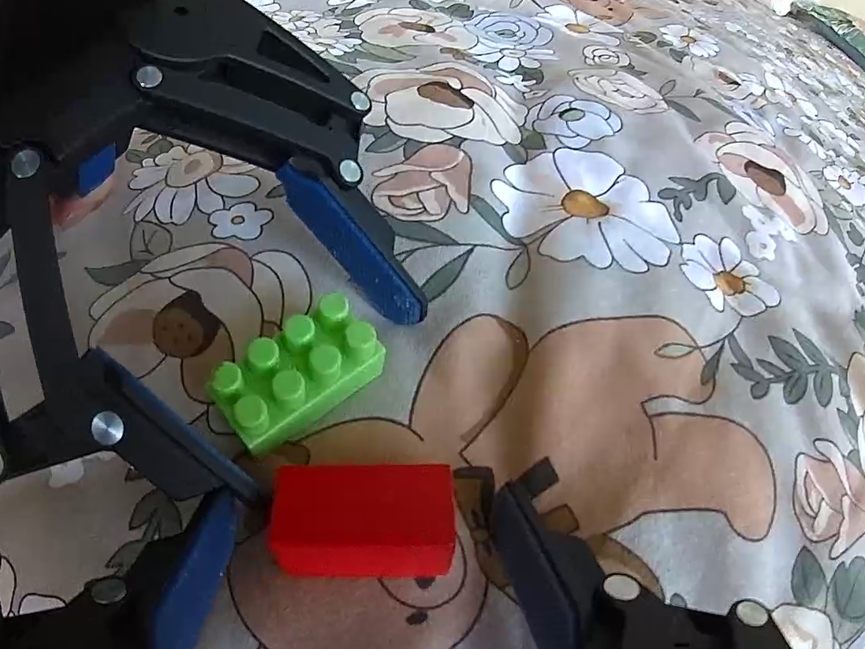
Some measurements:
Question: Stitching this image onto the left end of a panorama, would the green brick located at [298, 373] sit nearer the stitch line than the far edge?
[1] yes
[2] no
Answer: [2]

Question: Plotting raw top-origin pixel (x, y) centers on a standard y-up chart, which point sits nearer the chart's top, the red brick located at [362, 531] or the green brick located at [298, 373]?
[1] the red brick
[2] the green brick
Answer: [1]

